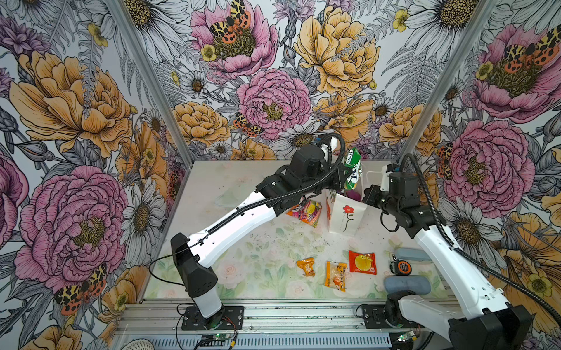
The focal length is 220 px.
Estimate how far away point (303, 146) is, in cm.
50.0
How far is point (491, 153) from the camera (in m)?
0.735
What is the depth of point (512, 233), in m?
0.672
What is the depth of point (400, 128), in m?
1.124
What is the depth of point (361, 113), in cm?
103.8
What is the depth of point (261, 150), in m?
1.210
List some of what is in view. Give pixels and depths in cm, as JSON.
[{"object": "small orange candy packet", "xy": [306, 264], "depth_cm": 85.4}, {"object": "white floral paper bag", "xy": [344, 213], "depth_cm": 82.0}, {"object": "orange yellow snack packet", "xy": [335, 272], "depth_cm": 83.6}, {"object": "black orange tape measure", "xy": [401, 268], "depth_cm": 83.4}, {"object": "red yellow snack packet", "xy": [365, 263], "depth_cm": 86.3}]
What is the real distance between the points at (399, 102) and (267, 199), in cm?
86.9
